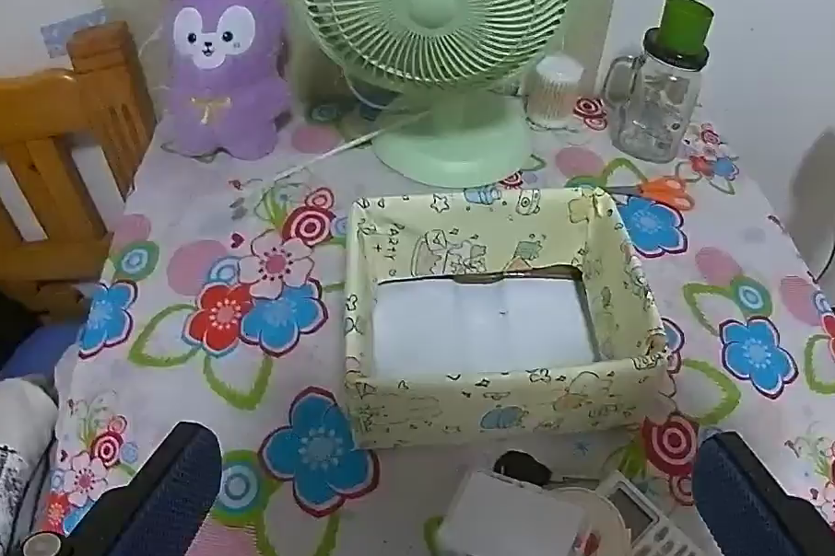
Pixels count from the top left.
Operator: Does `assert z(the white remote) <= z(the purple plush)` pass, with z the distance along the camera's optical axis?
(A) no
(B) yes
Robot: (B) yes
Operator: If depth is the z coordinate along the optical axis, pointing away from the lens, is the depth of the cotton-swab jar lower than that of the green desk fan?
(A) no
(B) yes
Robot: (A) no
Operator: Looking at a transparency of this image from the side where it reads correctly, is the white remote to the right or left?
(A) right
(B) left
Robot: (A) right
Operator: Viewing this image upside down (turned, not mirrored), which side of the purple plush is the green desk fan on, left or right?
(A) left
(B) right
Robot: (A) left
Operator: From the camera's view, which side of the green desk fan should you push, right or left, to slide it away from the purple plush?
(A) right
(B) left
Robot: (B) left
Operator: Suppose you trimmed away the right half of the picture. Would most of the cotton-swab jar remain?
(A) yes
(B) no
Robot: (B) no
